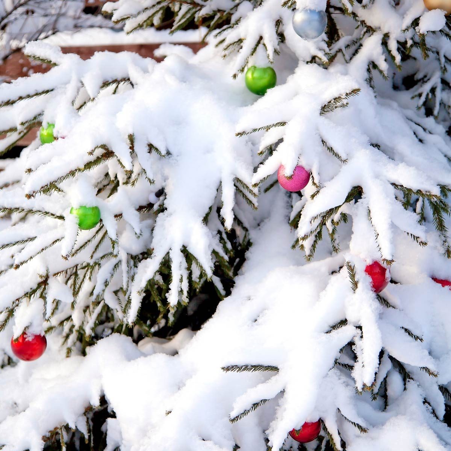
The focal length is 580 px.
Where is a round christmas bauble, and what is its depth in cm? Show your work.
Pixel: (294, 179)
Opposite edges: (277, 178), (309, 179)
Size in pixels = √((309 - 277)² + (179 - 178)²) = 32 px
True size ≈ 5.4 cm
Distance = focal length · true size / size in pixels = 580 · 5.4 / 32 = 97.9 cm
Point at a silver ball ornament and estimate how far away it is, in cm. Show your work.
Pixel: (309, 23)
Opposite edges: (292, 23), (327, 23)
Size in pixels = 327 - 292 = 35 px
True size ≈ 5.7 cm
Distance = focal length · true size / size in pixels = 580 · 5.7 / 35 = 94.5 cm
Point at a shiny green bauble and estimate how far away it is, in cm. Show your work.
Pixel: (260, 79)
Opposite edges: (245, 82), (276, 76)
Size in pixels = √((276 - 245)² + (82 - 76)²) = 32 px
True size ≈ 6.1 cm
Distance = focal length · true size / size in pixels = 580 · 6.1 / 32 = 110.6 cm
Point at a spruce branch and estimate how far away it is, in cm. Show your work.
Pixel: (248, 368)
Opposite edges: (221, 368), (277, 368)
Size in pixels = 277 - 221 = 56 px
True size ≈ 9.7 cm
Distance = focal length · true size / size in pixels = 580 · 9.7 / 56 = 100.5 cm
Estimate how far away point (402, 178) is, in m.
0.929
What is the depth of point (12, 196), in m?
1.105
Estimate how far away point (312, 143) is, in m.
0.974
